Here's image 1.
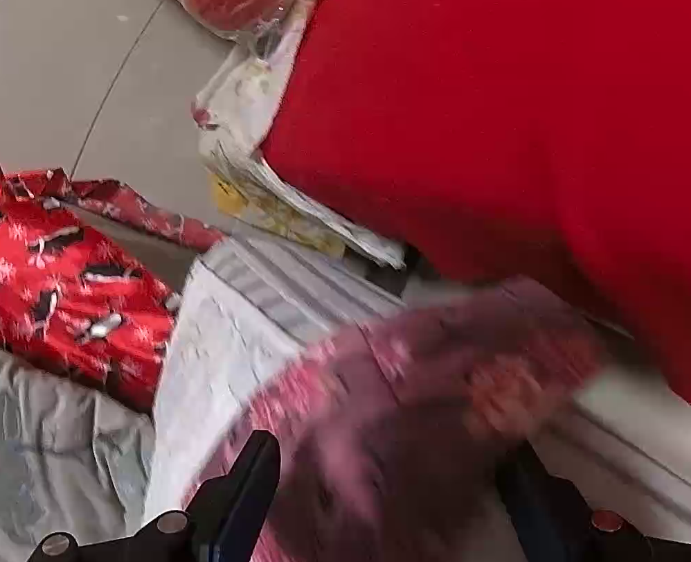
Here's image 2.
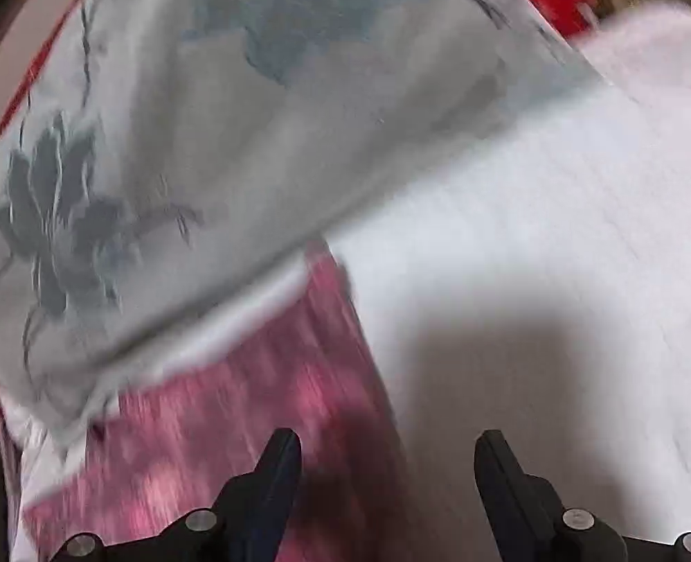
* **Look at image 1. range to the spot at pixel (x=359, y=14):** 25.0 cm.
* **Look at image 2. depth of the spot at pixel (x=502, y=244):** 18.8 cm.
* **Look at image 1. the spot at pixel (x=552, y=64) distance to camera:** 13.4 cm.
